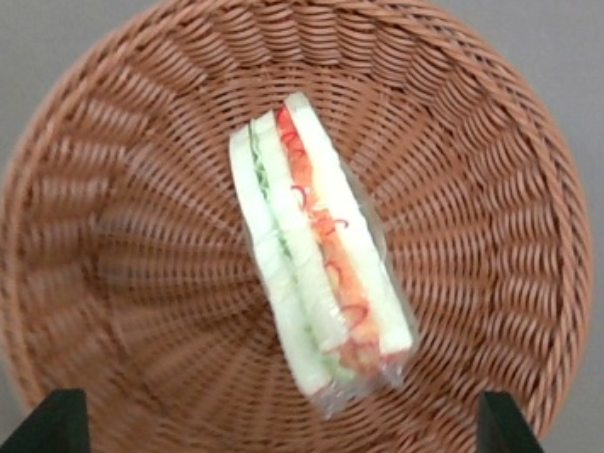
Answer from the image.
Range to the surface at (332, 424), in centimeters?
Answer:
37.2
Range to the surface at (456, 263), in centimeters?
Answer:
35.9
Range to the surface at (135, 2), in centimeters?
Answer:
36.4
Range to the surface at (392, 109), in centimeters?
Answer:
35.5
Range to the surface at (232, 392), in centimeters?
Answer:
37.1
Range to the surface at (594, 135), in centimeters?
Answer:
36.6
